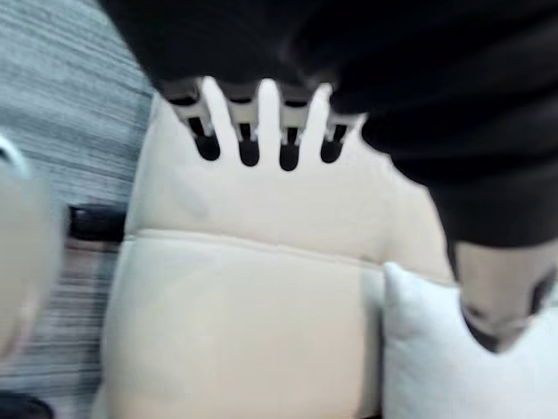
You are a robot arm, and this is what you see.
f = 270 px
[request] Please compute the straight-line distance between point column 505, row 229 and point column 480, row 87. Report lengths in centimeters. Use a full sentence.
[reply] The segment joining point column 505, row 229 and point column 480, row 87 has a length of 4.5 centimetres.
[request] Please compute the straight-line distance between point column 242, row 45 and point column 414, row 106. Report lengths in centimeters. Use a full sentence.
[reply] The segment joining point column 242, row 45 and point column 414, row 106 has a length of 4.2 centimetres.
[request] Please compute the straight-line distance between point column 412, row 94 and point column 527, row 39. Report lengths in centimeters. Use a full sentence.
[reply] The segment joining point column 412, row 94 and point column 527, row 39 has a length of 2.0 centimetres.
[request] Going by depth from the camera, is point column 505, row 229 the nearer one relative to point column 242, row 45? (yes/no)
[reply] no
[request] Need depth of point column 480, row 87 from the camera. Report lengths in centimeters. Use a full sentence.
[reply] In this image, the depth of point column 480, row 87 is roughly 5.6 centimetres.
